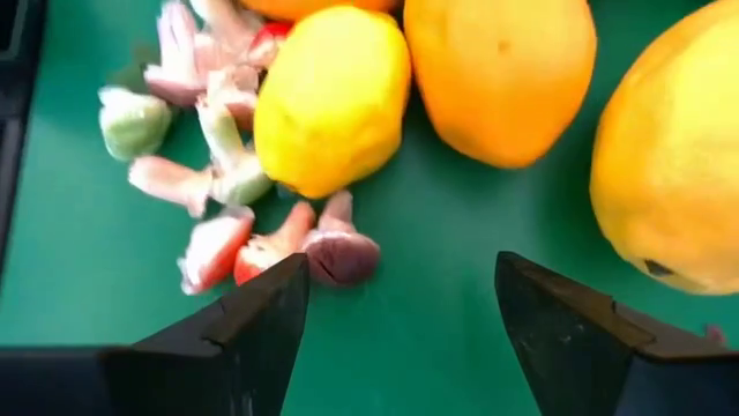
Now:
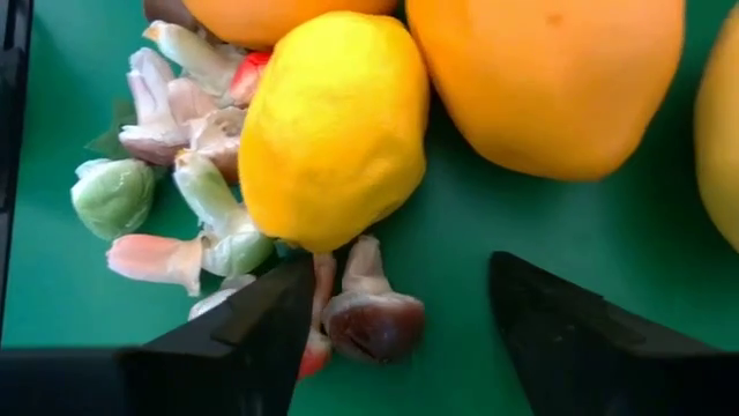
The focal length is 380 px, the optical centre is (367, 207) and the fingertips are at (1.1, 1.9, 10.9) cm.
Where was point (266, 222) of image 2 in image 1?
[272, 166]
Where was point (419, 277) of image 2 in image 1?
[382, 227]
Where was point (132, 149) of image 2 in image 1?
[155, 87]
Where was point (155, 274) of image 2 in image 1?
[169, 194]
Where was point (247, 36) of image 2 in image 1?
[268, 7]
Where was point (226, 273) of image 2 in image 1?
[228, 202]
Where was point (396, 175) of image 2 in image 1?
[379, 144]
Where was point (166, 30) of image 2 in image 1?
out of view
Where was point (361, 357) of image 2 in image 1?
[324, 277]
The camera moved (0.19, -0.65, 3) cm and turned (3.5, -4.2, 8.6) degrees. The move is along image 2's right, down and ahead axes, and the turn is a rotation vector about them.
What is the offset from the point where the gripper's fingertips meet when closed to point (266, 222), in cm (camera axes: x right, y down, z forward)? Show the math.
In image 1: (272, 166)
Lens distortion: small
Corrected for the turn = (272, 166) rotated by (-3.5, 4.2, -8.6) degrees = (298, 202)
Parallax in x = 298 − 266 = 32 px
Pixels from centre = 298 − 367 = -69 px
Depth = (focal length × move right − pixels from centre × move ahead) ÷ parallax = (380 × 0.19 − (-69) × 3) ÷ 32 = (72.2 − (-207)) ÷ 32 = 279.2 ÷ 32 = 8.7 cm
Right of the camera = (x − centre x) × depth ÷ focal length = (266 − 367) × 8.7 ÷ 380 = -2.3 cm
Down from the camera = (y − centre y) × depth ÷ focal length = (222 − 207) × 8.7 ÷ 380 = 0.3 cm
From the fingertips = (right, down, depth) − fingertips = (-2.3, 0.3, 8.7) − (1.1, 1.9, 10.9) = (-3.4, -1.6, -2.2) cm
Would the fingertips close on that exact spot? no
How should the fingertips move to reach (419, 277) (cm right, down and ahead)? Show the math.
In image 1: (382, 227)
Lens distortion: small
Corrected for the turn = (382, 227) rotated by (-3.5, 4.2, -8.6) degrees = (415, 246)
Parallax in y = 246 − 277 = -31 px
Pixels from centre = 246 − 207 = 39 px
Depth = (focal length × move down − pixels from centre × move ahead) ÷ parallax = (380 × (-0.65) − 39 × 3) ÷ (-31) = (-247 − 117) ÷ (-31) = -364 ÷ (-31) = 11.7 cm
Right of the camera = (x − centre x) × depth ÷ focal length = (419 − 367) × 11.7 ÷ 380 = 1.6 cm
Down from the camera = (y − centre y) × depth ÷ focal length = (277 − 207) × 11.7 ÷ 380 = 2.2 cm
From the fingertips = (right, down, depth) − fingertips = (1.6, 2.2, 11.7) − (1.1, 1.9, 10.9) = (0.5, 0.3, 0.8) cm
Would the fingertips close on that exact spot? maybe
